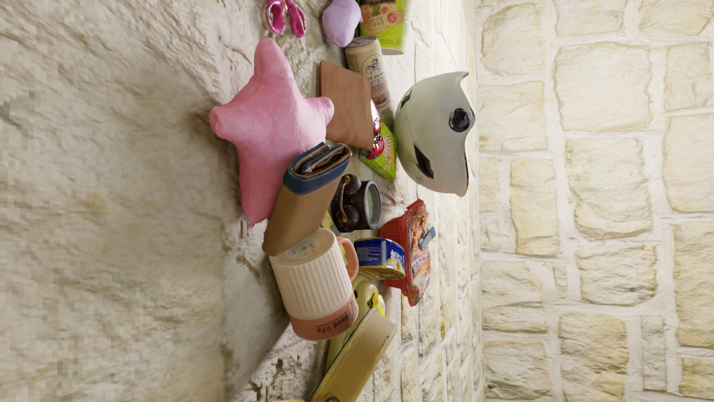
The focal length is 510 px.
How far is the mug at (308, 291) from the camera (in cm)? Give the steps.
Endpoints: (319, 227), (319, 340)
Real size ≈ 13.4 cm
Size in pixels = 340 - 227 = 113 px
Depth = focal length · real size / size in pixels = 510 · 13.4 / 113 = 60.5 cm
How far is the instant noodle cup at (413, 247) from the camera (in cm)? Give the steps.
Endpoints: (408, 206), (417, 304)
Real size ≈ 19.3 cm
Size in pixels = √((417 - 408)² + (304 - 206)²) = 98 px
Depth = focal length · real size / size in pixels = 510 · 19.3 / 98 = 100.4 cm
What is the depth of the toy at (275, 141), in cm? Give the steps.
Endpoints: (332, 101), (245, 217)
Real size ≈ 14.9 cm
Size in pixels = √((332 - 245)² + (217 - 101)²) = 145 px
Depth = focal length · real size / size in pixels = 510 · 14.9 / 145 = 52.4 cm
